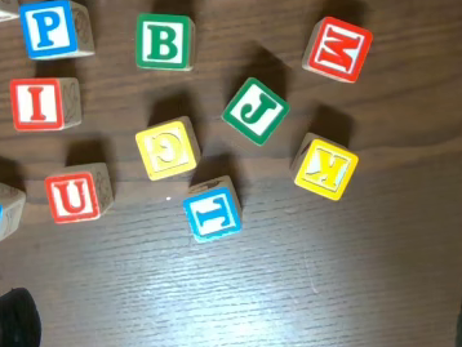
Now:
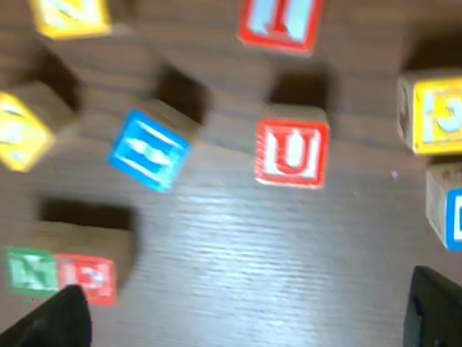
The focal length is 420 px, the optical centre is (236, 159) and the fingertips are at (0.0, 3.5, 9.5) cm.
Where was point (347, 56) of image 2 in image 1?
[110, 123]
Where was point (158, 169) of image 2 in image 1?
out of view
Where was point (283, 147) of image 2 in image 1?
[65, 195]
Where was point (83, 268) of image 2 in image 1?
out of view
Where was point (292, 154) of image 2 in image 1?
[72, 198]
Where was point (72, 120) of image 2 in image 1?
out of view
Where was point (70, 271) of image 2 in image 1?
out of view
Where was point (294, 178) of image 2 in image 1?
[79, 215]
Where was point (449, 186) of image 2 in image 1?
[185, 198]
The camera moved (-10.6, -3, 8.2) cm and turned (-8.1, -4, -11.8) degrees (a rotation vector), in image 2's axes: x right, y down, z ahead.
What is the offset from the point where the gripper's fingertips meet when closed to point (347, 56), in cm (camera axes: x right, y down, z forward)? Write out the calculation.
Same point in image 1: (110, 123)
Lens distortion: small
With the camera's turn undone = (110, 123) rotated by (8.1, 4, 11.8) degrees = (154, 41)
Parallax in x = 154 - 347 = -193 px
Pixels from centre = 154 - 236 = -82 px
Depth = (focal length × move right - pixels from centre × move ahead) / parallax = (420 × (-10.6) - (-82) × 8.2) / (-193) = (-4452 - (-672.4)) / (-193) = -3779.6 / (-193) = 19.6 cm
Right of the camera = (x - centre x) × depth / focal length = (347 - 236) × 19.6 / 420 = 5.2 cm
Down from the camera = (y - centre y) × depth / focal length = (56 - 159) × 19.6 / 420 = -4.8 cm
From the fingertips = (right, down, depth) - fingertips = (5.2, -4.8, 19.6) - (0.0, 3.5, 9.5) = (5.2, -8.3, 10.1) cm
If I closed now, would that point be between the fingertips? no
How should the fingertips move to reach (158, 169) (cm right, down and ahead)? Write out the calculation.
Same point in image 1: out of view, so can't triangulate
Estimated depth ≈ 19.4 cm
Right of the camera = (x - centre x) × depth / focal length = (158 - 236) × 19.4 / 420 = -3.6 cm
Down from the camera = (y - centre y) × depth / focal length = (169 - 159) × 19.4 / 420 = 0.5 cm
From the fingertips = (right, down, depth) - fingertips = (-3.6, 0.5, 19.4) - (0.0, 3.5, 9.5) = (-3.6, -3.0, 9.9) cm
If I closed now, would that point be between the fingertips? no
